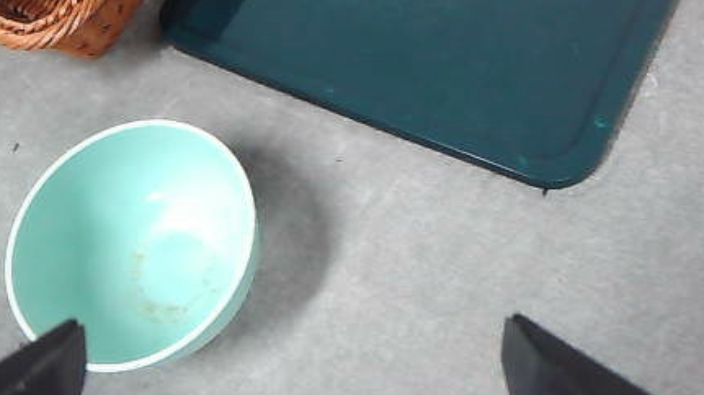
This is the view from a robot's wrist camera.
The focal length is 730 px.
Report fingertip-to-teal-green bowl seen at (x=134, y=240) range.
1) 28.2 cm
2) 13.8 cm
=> 1
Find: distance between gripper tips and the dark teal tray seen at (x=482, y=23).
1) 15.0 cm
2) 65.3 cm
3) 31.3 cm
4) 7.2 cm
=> 3
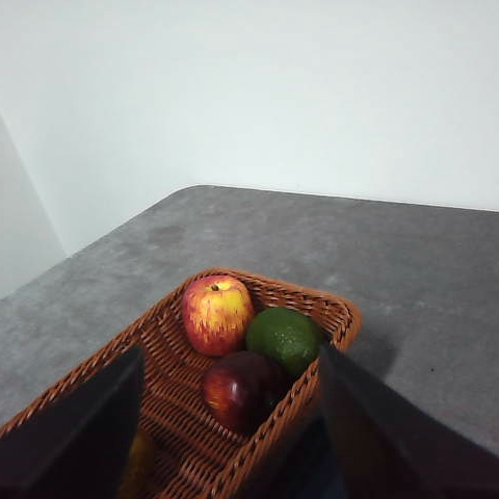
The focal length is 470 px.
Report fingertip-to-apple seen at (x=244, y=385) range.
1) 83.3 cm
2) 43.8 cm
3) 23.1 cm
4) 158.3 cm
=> 3
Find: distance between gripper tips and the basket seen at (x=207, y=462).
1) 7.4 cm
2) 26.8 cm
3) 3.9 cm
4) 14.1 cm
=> 2
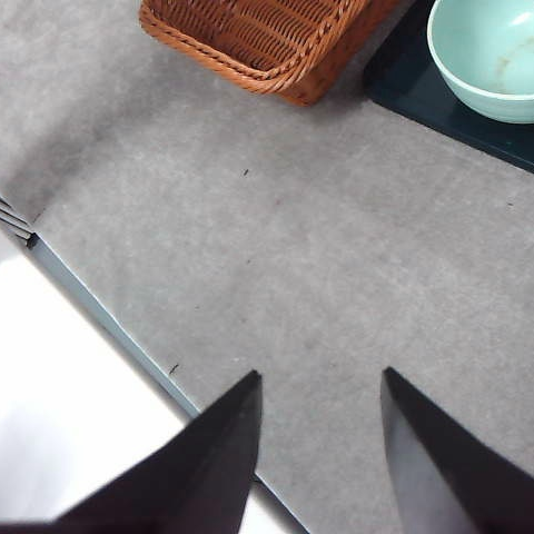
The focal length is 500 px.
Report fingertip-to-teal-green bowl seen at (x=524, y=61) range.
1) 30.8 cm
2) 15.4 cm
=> 1
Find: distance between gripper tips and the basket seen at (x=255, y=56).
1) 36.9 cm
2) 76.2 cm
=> 1
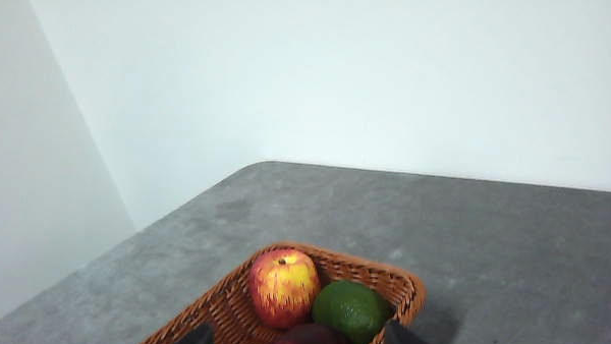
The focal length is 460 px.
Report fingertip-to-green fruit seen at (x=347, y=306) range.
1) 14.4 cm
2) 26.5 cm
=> 2
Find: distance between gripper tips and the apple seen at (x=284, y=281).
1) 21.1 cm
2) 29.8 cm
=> 2
